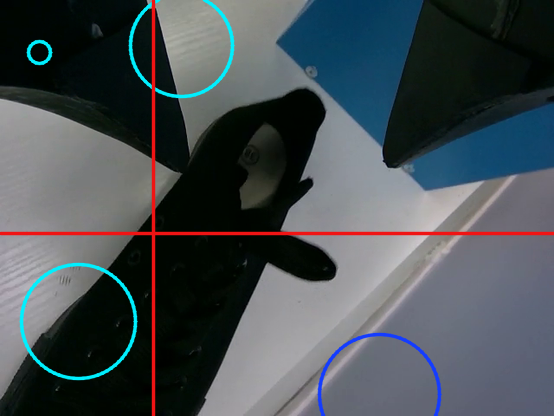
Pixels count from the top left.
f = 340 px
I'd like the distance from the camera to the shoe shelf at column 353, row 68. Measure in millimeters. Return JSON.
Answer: {"estimate_mm": 257}
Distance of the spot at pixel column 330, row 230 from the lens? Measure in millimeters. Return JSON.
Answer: {"estimate_mm": 288}
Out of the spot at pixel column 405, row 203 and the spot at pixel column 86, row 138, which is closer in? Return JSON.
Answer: {"estimate": "spot at pixel column 86, row 138"}
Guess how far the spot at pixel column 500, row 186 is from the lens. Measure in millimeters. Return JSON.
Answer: {"estimate_mm": 454}
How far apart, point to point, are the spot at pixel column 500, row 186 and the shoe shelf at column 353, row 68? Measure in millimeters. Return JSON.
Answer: {"estimate_mm": 322}
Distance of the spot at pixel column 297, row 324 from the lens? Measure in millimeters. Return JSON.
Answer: {"estimate_mm": 259}
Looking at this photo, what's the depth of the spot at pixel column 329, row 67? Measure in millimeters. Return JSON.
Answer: {"estimate_mm": 270}
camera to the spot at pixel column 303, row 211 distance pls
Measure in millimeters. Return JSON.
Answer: {"estimate_mm": 276}
